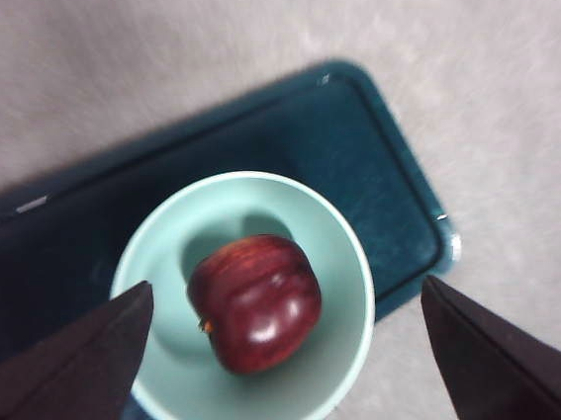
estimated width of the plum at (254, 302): 6 cm.
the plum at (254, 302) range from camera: 21 cm.
